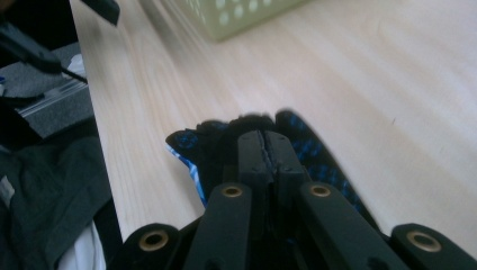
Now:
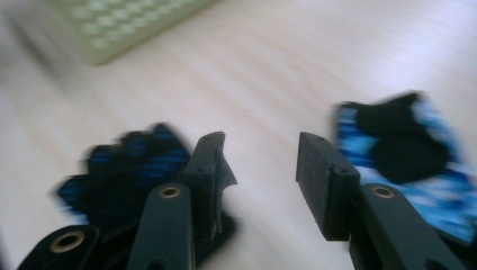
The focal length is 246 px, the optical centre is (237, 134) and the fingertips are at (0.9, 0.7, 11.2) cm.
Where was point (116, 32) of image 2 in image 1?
[242, 7]
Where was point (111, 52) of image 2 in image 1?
[232, 29]
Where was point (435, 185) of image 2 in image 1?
out of view
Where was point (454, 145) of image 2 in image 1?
out of view
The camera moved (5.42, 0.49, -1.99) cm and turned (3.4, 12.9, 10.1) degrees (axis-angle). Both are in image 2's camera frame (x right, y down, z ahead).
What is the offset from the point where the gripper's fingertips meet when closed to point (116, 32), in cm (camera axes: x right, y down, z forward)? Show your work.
Match in image 1: (242, 7)
Lens distortion: small
Corrected for the turn = (242, 7) rotated by (-3.4, -12.9, -10.1) degrees = (165, 27)
Disparity in x = 165 - 116 = 49 px
Pixels from centre = 165 - 237 = -72 px
Depth = (focal length * move right - pixels from centre * move ahead) / disparity = (246 * 5.42 - (-72) * (-1.99)) / 49 = (1333.32 - 143.28) / 49 = 1190.04 / 49 = 24.3 cm
Right of the camera ~ -12.1 cm
Down from the camera ~ -10.3 cm
Offset = (right, down, depth) - fingertips = (-12.1, -10.3, 24.3) - (0.9, 0.7, 11.2) = (-13.0, -11.0, 13.1) cm
Between the fingers? no
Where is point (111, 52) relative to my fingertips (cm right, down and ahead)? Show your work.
Match in image 1: (232, 29)
Lens distortion: small
Corrected for the turn = (232, 29) rotated by (-3.4, -12.9, -10.1) degrees = (159, 50)
Disparity in x = 159 - 111 = 48 px
Pixels from centre = 159 - 237 = -78 px
Depth = (focal length * move right - pixels from centre * move ahead) / disparity = (246 * 5.42 - (-78) * (-1.99)) / 48 = (1333.32 - 155.22) / 48 = 1178.1 / 48 = 24.5 cm
Right of the camera ~ -12.6 cm
Down from the camera ~ -8.4 cm
Offset = (right, down, depth) - fingertips = (-12.6, -8.4, 24.5) - (0.9, 0.7, 11.2) = (-13.5, -9.1, 13.3) cm
Between the fingers? no
